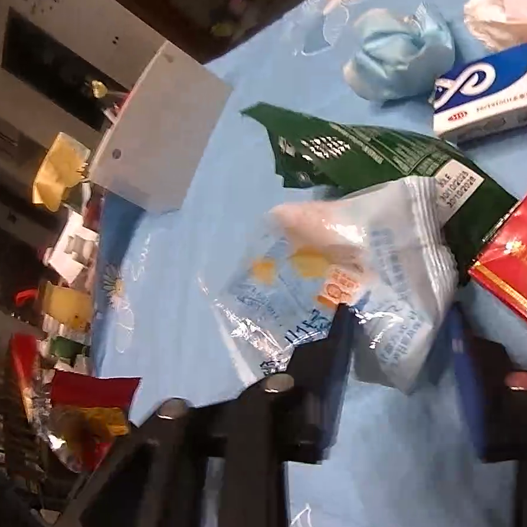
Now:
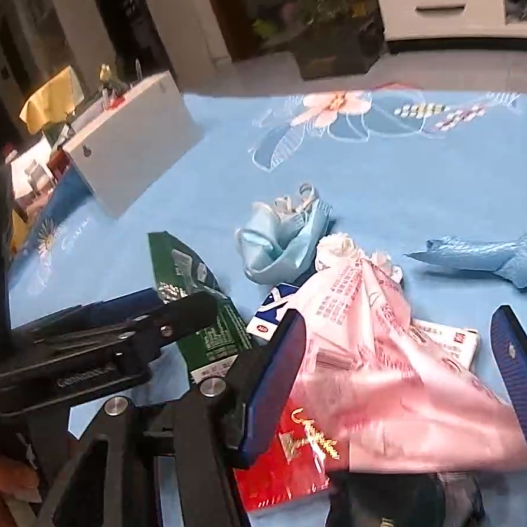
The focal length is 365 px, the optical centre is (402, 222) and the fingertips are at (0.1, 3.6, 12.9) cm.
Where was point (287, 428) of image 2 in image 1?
out of view
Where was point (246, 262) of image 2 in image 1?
[392, 63]
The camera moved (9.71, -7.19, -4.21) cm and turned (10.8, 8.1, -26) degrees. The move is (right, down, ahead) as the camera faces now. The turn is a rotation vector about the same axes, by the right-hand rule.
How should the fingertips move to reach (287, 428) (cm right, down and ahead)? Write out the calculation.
Same point in image 1: out of view, so can't triangulate
Estimated depth ~ 15.5 cm
Right of the camera ~ -5.8 cm
Down from the camera ~ 10.4 cm
From the fingertips = (right, down, depth) - fingertips = (-5.8, 10.4, 15.5) - (0.1, 3.6, 12.9) = (-5.9, 6.8, 2.6) cm
Is that point where the fingertips would close? no
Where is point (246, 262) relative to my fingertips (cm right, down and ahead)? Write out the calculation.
Same point in image 1: (392, 63)
Lens distortion: too large to triangulate
Estimated depth ~ 22.0 cm
Right of the camera ~ -10.1 cm
Down from the camera ~ 2.7 cm
From the fingertips = (right, down, depth) - fingertips = (-10.1, 2.7, 22.0) - (0.1, 3.6, 12.9) = (-10.2, -0.9, 9.1) cm
Is that point where the fingertips would close? no
